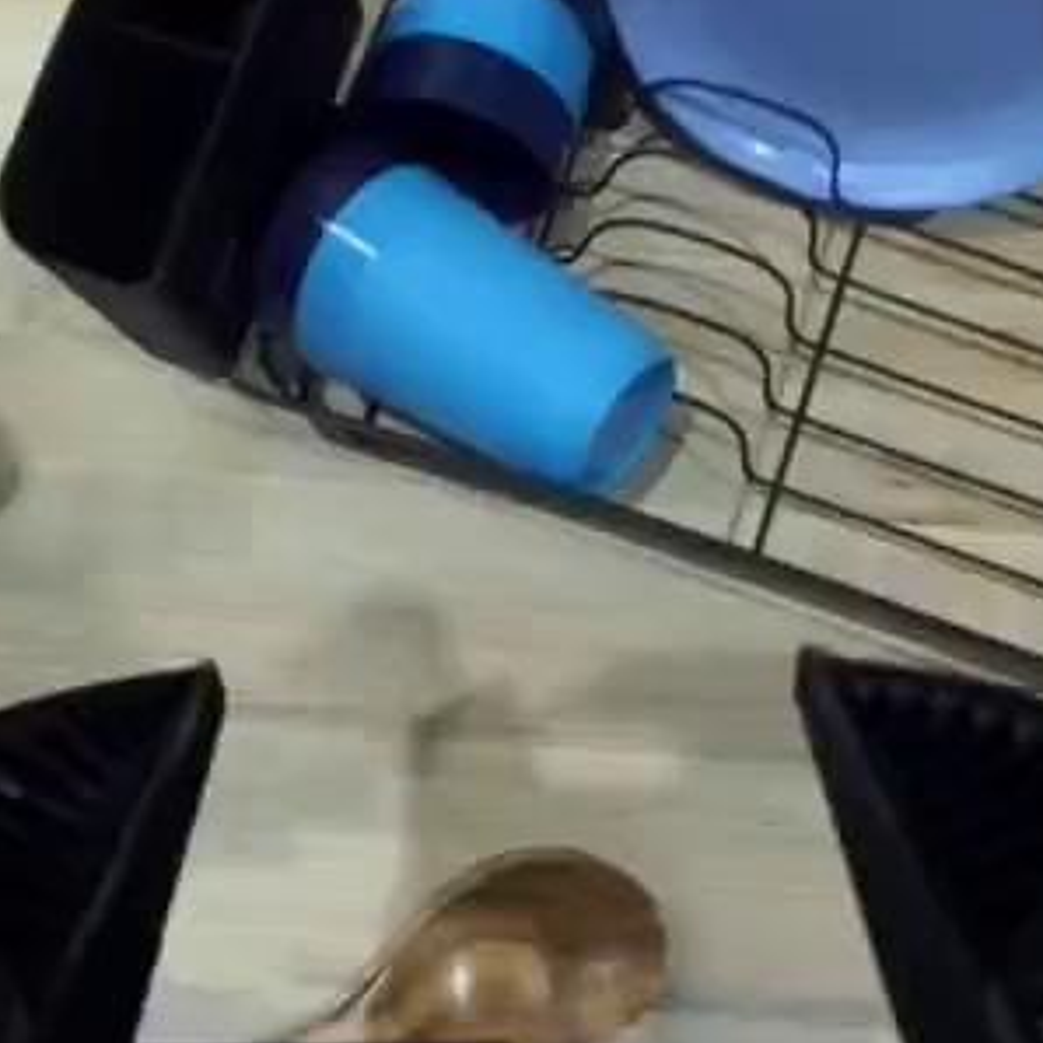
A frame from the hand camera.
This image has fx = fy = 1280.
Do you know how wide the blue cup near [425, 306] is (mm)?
around 62 millimeters
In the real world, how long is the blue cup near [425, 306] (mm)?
around 131 millimeters
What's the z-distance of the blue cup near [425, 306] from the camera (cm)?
around 37.7 centimeters
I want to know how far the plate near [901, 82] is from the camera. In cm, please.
around 43.1 centimeters
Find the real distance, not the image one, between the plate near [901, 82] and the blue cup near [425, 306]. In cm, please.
around 18.8 centimeters
